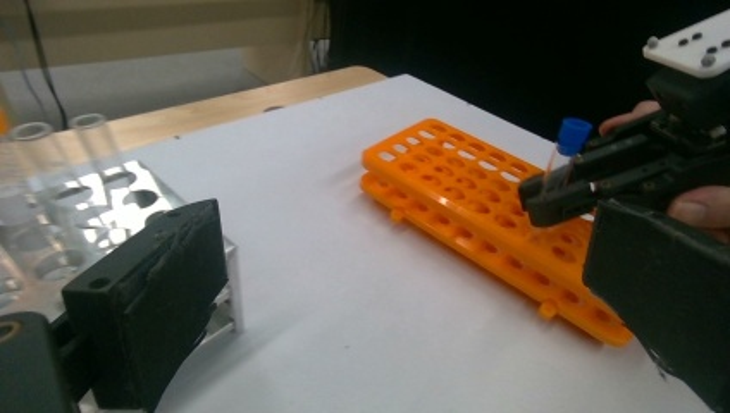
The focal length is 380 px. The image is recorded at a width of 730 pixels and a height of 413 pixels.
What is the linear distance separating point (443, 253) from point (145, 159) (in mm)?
288

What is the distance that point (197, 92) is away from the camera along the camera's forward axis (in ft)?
6.371

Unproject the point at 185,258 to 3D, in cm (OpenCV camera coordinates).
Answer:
(-3.6, 1.1, 7.5)

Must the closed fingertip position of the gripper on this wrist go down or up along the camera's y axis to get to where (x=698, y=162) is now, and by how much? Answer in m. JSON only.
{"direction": "up", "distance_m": 0.027}

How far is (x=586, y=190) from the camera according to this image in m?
0.237

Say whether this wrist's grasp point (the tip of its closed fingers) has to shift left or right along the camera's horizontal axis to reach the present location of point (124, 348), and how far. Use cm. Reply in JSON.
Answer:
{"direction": "left", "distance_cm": 4.8}

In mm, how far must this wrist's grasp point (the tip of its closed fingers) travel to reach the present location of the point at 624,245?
56

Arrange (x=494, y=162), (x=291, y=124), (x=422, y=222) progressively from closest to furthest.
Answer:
(x=422, y=222) → (x=494, y=162) → (x=291, y=124)

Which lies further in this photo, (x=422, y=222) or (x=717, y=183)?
(x=422, y=222)

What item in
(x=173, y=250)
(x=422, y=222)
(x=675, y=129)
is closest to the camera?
(x=173, y=250)

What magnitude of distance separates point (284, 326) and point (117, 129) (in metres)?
0.331

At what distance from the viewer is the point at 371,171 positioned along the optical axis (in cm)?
32.6

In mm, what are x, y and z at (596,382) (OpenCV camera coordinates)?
(153, 117, 245)

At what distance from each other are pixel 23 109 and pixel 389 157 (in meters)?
1.579

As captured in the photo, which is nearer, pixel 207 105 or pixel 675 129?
pixel 675 129

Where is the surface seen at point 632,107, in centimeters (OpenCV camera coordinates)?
(67.2, -24.8, 92.8)

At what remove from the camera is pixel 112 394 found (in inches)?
2.41

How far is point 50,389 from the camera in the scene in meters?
0.043

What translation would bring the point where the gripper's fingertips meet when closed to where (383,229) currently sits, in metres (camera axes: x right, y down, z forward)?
(0.006, 0.018, 0.216)

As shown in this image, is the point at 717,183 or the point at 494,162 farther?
the point at 494,162

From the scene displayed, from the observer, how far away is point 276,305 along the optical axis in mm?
253

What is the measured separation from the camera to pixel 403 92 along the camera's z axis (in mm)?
571

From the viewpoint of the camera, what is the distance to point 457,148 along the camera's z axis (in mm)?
361

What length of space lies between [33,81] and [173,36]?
48.3cm

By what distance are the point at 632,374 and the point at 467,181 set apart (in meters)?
0.180

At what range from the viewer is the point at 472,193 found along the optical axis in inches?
11.96

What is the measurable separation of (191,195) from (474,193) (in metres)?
0.240
